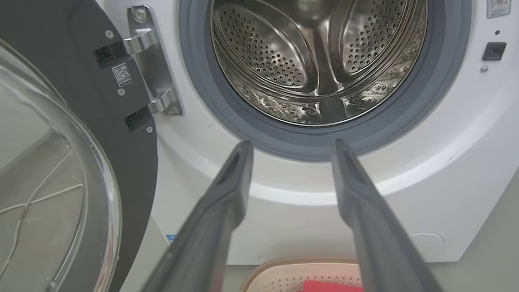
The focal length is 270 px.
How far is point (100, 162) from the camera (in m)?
0.19
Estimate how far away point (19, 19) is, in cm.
18.7
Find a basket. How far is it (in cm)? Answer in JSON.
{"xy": [276, 279], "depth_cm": 46.4}
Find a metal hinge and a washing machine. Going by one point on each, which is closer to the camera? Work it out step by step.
Metal hinge: at (142, 44), depth ≈ 29.0 cm
Washing machine: at (395, 49), depth ≈ 67.8 cm
Compare the depths: 29.0 < 67.8
Answer: metal hinge
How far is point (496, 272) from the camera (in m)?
0.56
